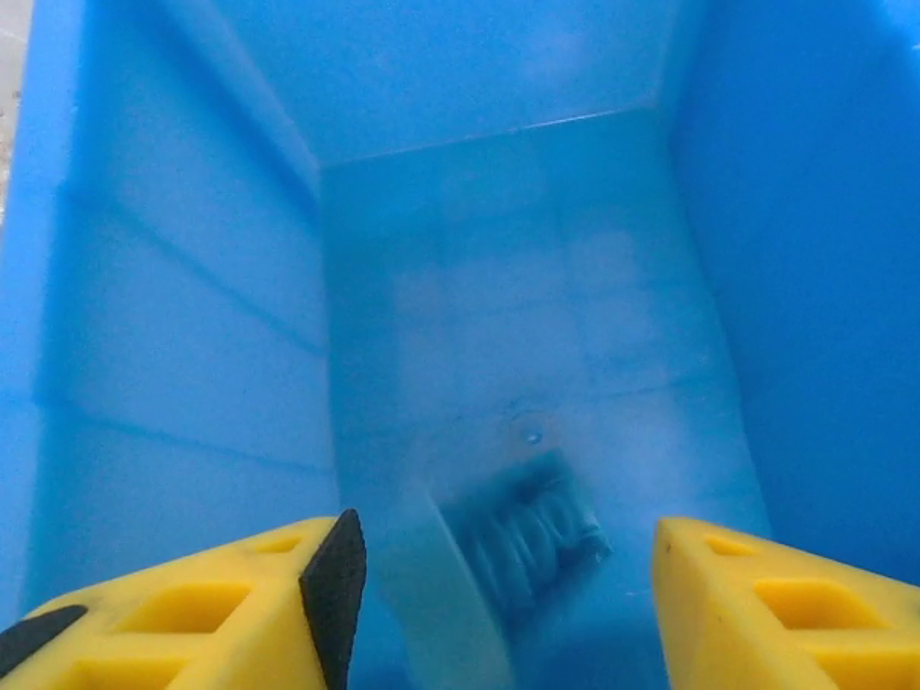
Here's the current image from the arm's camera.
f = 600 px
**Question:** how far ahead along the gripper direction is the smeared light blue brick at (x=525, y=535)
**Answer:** Roughly 6.0 centimetres.

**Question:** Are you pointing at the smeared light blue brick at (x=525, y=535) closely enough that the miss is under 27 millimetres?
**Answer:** No

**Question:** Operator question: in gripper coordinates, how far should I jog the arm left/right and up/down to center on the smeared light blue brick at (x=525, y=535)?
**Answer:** Right: 0.7 centimetres; down: 5.7 centimetres.

